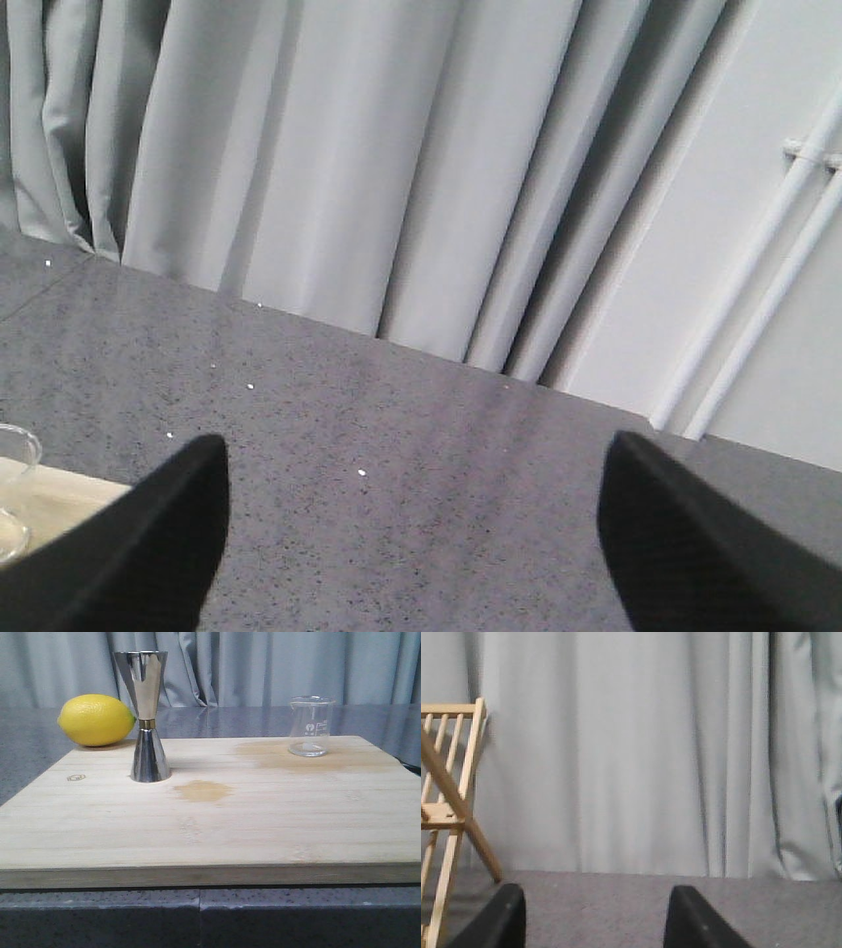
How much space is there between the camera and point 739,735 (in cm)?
69.6

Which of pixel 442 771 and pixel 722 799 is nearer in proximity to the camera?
pixel 442 771

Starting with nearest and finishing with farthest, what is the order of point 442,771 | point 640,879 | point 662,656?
point 442,771 → point 662,656 → point 640,879

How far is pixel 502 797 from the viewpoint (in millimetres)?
732

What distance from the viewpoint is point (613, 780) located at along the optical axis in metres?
0.747

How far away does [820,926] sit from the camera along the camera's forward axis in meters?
0.609

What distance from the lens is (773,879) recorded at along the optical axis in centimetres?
74.6

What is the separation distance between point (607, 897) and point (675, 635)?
0.378 meters

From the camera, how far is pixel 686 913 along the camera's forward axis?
0.322ft

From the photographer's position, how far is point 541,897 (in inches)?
26.37

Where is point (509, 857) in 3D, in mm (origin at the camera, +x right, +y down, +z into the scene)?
(-196, 108, 764)

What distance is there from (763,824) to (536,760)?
35.0cm

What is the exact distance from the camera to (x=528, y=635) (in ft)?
2.230

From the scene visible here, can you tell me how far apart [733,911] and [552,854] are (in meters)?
0.289

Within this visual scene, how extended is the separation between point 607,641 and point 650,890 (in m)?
0.369

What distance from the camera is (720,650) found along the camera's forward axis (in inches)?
27.16

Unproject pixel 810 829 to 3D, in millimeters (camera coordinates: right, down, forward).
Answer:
(257, 58, 722)

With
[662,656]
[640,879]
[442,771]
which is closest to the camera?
[442,771]

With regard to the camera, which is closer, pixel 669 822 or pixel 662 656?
pixel 662 656

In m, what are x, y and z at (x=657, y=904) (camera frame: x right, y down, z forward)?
(0.034, 0.154, 0.656)

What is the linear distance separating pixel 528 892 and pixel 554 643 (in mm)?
361

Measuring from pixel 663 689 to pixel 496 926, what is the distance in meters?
0.630
